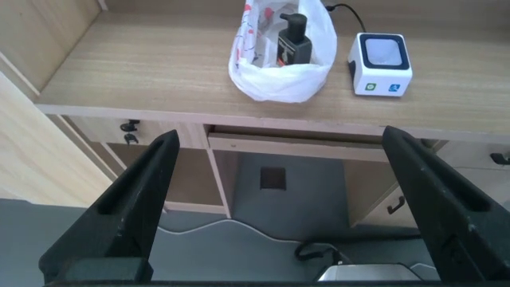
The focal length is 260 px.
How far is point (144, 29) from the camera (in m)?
0.624
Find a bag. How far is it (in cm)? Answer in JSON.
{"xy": [288, 84], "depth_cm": 44.0}
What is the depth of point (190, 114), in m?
0.486
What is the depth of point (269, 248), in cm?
104.6
